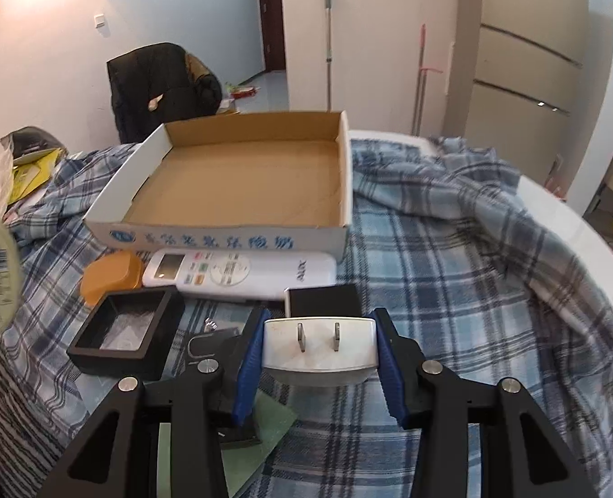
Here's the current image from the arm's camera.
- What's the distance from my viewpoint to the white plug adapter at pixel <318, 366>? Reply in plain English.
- The camera's distance to the white plug adapter at pixel <318, 366> comes out to 0.093 m.
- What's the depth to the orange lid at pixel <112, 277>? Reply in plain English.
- Measured from the camera, the orange lid at pixel <112, 277> is 0.179 m away.
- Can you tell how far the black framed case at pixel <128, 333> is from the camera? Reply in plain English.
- From the lens, the black framed case at pixel <128, 333> is about 0.146 m away.
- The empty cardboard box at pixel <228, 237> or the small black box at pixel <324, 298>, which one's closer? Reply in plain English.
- From the camera's viewpoint, the closer of the small black box at pixel <324, 298> and the empty cardboard box at pixel <228, 237> is the small black box.
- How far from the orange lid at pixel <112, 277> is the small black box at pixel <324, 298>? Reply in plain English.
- In the real scene, the small black box at pixel <324, 298> and the orange lid at pixel <112, 277> are separated by 0.166 m, point to point.
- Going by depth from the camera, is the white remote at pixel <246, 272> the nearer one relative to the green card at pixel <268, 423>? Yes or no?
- no
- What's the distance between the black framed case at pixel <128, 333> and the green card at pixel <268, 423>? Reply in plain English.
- The distance separating the black framed case at pixel <128, 333> and the green card at pixel <268, 423> is roughly 0.103 m.
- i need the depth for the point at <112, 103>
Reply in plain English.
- The estimated depth of the point at <112, 103> from the camera is 1.085 m.
